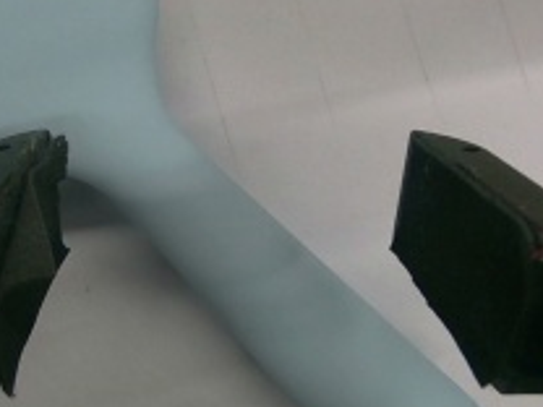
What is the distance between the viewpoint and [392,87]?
16.1 cm

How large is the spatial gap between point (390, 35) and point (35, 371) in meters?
0.128

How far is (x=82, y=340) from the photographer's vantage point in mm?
132

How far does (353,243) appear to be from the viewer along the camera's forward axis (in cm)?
15.3

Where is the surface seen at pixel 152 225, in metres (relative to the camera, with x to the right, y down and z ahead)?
(-0.025, 0.005, 0.115)

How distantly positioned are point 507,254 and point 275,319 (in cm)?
5.0

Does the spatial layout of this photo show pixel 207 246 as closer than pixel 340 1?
Yes

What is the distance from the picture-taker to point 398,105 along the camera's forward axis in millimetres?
161

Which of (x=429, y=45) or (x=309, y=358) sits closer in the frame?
(x=309, y=358)

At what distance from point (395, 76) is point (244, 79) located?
0.043 metres

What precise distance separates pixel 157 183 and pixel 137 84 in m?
0.020

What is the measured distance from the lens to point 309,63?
15.5cm

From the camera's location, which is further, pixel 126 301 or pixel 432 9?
pixel 432 9

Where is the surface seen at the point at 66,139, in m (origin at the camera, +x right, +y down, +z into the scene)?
(-0.039, -0.012, 0.104)

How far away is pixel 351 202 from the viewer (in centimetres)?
15.4

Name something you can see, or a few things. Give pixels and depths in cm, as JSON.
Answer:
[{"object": "light blue hairbrush", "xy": [45, 63], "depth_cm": 10.3}]

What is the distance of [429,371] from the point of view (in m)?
0.127

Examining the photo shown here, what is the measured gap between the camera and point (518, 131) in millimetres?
170
